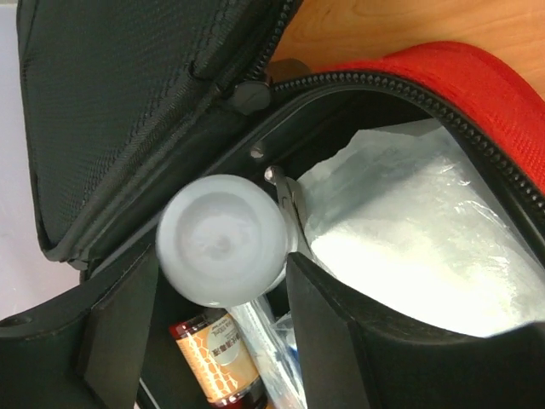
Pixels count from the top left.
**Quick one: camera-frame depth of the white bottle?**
Estimated at 13.3 cm.

